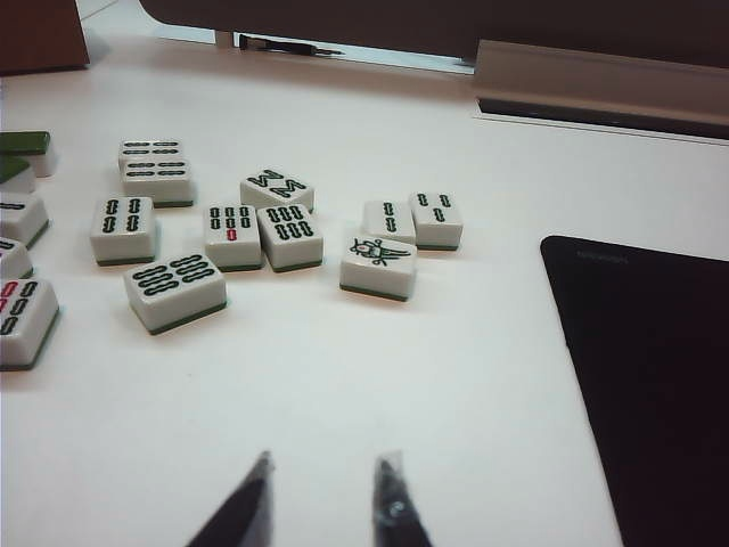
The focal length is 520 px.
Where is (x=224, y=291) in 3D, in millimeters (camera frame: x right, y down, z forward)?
(-84, 9, 291)

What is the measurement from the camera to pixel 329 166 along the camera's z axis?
450mm

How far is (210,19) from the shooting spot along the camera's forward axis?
0.66m

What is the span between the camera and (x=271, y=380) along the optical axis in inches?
10.23

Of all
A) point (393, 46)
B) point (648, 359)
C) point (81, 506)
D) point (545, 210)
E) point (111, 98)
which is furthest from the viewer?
point (393, 46)

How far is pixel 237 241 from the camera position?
0.31 meters

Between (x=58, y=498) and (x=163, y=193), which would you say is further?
(x=163, y=193)

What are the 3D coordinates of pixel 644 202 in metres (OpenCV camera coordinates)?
(0.238, -0.064, 0.459)

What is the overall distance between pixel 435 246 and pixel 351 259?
7.9 cm

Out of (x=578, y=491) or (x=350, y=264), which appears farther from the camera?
(x=350, y=264)

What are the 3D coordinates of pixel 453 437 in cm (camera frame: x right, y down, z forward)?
(3.8, 7.7, 24.5)

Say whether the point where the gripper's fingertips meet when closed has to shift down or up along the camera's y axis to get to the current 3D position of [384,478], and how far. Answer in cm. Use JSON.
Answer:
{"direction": "down", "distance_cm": 5.0}

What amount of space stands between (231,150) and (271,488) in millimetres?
320

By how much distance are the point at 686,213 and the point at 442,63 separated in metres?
0.41

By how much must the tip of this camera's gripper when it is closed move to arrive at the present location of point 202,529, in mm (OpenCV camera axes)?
(-56, 59, 104)

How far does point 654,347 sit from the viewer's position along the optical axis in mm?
307

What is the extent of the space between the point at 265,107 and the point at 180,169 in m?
0.20

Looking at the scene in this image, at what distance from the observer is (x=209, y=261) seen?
0.29 meters

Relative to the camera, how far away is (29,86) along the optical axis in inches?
20.35

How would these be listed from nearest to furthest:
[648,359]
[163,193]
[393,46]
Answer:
[648,359] → [163,193] → [393,46]

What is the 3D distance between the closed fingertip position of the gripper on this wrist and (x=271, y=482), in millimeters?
135

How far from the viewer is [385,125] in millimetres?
533

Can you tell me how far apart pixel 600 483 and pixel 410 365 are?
0.340 feet

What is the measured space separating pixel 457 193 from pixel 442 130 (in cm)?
13.2

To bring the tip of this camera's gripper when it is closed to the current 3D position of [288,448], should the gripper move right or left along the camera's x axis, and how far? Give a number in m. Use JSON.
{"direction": "left", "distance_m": 0.029}

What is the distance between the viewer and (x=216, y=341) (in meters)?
0.28

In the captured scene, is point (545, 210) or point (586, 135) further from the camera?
point (586, 135)
